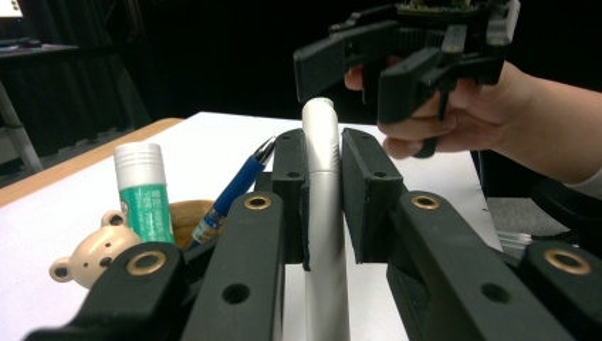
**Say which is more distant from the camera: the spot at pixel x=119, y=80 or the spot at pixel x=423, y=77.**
My answer is the spot at pixel x=119, y=80.

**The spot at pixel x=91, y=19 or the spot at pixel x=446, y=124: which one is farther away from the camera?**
The spot at pixel x=91, y=19, it's more distant.

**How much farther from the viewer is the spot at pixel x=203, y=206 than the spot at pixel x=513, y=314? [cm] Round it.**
The spot at pixel x=203, y=206 is 17cm farther back.

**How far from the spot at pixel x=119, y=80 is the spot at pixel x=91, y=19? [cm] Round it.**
Close to 117cm.

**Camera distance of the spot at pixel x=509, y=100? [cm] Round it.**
It's about 21cm away.

